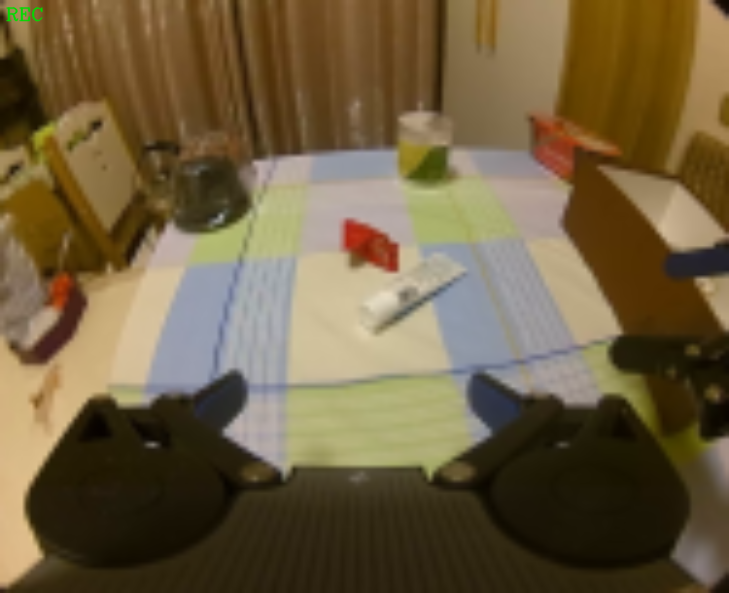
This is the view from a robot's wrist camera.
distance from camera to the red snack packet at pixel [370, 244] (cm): 36.8
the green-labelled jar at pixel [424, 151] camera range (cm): 44.8
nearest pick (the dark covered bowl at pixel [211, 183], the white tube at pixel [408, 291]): white tube
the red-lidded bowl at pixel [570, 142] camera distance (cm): 45.5
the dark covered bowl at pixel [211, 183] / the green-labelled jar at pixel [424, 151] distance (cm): 29.8
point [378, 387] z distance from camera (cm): 27.9
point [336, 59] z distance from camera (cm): 115.7
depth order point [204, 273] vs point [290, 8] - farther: point [290, 8]
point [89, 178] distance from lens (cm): 71.9
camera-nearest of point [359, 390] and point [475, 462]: point [475, 462]
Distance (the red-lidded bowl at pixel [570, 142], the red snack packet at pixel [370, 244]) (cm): 41.2
